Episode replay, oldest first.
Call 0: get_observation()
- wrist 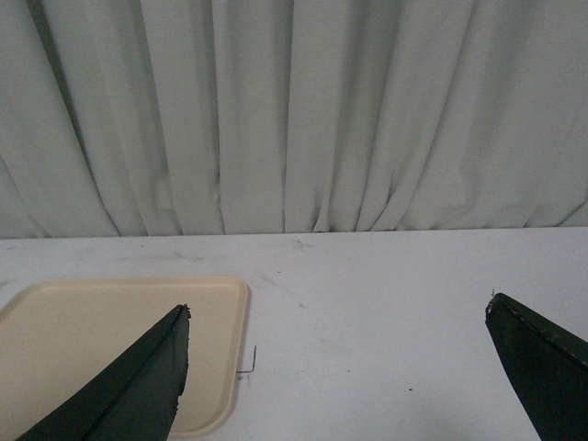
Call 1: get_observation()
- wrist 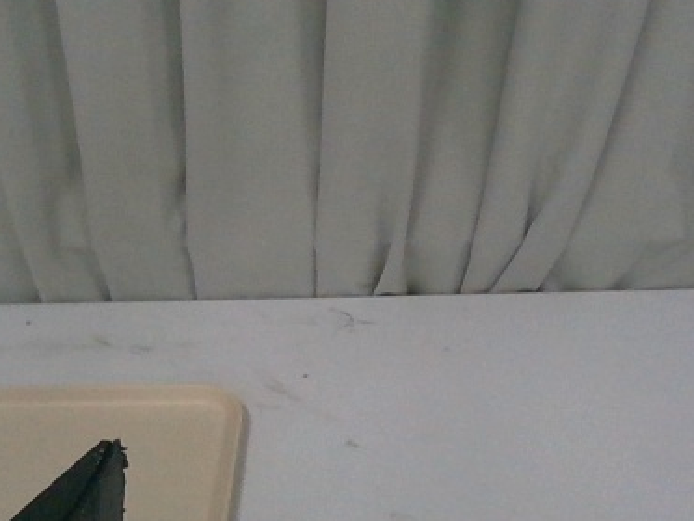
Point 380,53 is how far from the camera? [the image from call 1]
about 19.3 in
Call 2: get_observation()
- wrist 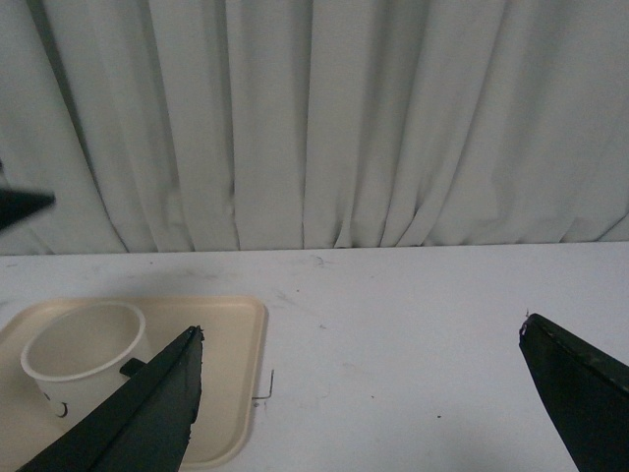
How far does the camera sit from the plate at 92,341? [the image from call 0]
about 16.8 in
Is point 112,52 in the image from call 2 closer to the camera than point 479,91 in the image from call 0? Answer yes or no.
yes
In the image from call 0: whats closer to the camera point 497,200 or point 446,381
point 446,381
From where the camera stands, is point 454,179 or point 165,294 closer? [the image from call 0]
point 165,294
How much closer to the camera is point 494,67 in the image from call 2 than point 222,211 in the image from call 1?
3.7 in
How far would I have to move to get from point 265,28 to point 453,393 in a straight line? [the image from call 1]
about 11.0 in
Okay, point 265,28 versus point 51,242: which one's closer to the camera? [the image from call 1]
point 265,28
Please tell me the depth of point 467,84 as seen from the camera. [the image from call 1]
about 20.6 in
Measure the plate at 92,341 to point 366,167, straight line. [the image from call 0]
about 17.0 in
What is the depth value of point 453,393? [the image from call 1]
about 20.5 in
